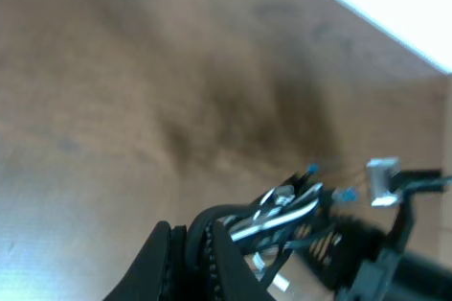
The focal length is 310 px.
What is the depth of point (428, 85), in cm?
77.6
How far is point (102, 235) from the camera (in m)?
0.339
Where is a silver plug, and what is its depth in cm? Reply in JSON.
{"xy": [383, 178], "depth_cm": 26.7}
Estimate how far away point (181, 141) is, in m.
0.394
